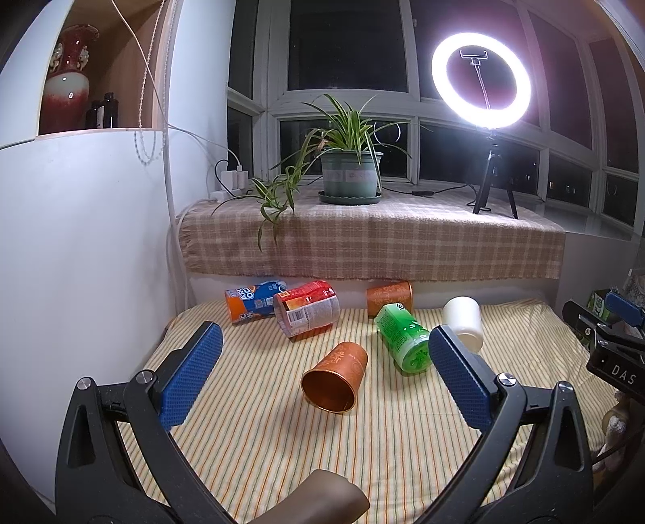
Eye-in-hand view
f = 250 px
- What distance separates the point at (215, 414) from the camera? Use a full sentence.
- Looking through the camera, the point at (215, 414) is about 24.7 cm away.
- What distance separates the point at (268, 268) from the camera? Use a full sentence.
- Looking through the camera, the point at (268, 268) is about 48.0 cm away.
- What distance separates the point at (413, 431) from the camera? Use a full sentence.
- Looking through the camera, the point at (413, 431) is about 22.6 cm away.
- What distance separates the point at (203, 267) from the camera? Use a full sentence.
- Looking through the camera, the point at (203, 267) is about 49.3 cm away.
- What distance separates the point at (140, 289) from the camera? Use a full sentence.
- Looking through the camera, the point at (140, 289) is about 37.2 cm away.
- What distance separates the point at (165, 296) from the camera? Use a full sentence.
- Looking through the camera, the point at (165, 296) is about 44.8 cm away.
